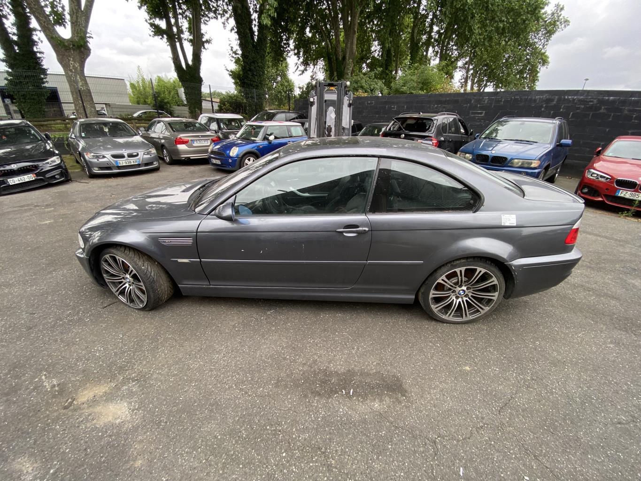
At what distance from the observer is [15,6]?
50.3ft

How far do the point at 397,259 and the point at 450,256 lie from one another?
41cm

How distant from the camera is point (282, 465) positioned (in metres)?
1.55

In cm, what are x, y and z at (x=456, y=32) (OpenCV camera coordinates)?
(842, -1285, 1820)

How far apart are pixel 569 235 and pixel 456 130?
7563 millimetres

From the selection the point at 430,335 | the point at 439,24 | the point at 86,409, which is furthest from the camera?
the point at 439,24

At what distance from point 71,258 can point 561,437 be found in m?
5.00

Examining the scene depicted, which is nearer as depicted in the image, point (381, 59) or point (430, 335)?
point (430, 335)

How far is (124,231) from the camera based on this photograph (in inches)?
98.2

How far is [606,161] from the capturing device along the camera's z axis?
5.99 m

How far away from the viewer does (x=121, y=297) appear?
9.04ft

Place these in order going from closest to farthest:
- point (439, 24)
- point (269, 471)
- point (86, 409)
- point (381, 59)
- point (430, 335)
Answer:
point (269, 471)
point (86, 409)
point (430, 335)
point (439, 24)
point (381, 59)

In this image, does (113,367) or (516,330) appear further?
(516,330)

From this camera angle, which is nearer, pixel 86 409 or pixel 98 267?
pixel 86 409

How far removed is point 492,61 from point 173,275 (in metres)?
33.7

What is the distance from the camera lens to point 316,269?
2.45 metres

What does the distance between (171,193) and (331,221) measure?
1.90m

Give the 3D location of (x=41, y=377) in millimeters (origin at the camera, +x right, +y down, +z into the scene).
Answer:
(-1930, 947, 2037)

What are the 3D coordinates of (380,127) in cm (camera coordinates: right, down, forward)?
(201, -380, 990)

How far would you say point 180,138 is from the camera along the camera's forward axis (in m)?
9.53

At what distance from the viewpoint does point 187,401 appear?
1886 millimetres

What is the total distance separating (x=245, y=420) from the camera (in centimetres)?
178

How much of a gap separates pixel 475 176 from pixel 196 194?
256 cm
